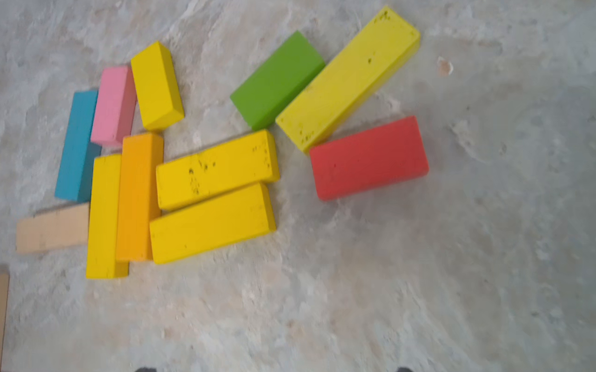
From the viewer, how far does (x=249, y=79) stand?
21.4cm

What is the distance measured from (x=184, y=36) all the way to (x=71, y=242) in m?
0.184

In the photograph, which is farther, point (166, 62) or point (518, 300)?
point (166, 62)

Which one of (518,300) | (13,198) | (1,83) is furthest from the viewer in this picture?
(1,83)

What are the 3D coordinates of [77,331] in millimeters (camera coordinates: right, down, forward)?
(-182, 112, 238)

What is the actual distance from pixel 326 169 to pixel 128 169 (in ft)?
0.506

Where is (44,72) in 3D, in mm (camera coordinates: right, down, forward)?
(-266, -110, 311)

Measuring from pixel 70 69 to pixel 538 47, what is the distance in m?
0.375

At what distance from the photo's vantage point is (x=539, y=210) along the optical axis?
0.167m

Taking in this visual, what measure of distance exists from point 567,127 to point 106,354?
1.065ft

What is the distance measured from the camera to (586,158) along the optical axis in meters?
0.166

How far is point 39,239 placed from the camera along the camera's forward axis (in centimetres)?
25.0

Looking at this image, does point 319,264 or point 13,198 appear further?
point 13,198

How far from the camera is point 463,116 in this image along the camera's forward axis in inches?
7.30

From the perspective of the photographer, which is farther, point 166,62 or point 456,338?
point 166,62

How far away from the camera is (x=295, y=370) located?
0.185m

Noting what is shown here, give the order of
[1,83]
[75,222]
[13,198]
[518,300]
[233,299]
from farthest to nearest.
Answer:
[1,83] → [13,198] → [75,222] → [233,299] → [518,300]

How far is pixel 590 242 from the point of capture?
6.25 inches

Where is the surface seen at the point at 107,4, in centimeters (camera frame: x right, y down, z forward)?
(-18.7, -16.4, 29.8)

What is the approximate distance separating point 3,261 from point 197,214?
240mm

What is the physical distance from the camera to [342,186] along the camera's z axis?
18.2 centimetres

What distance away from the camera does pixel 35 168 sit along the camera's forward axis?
0.948 ft

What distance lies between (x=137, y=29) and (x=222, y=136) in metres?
0.141
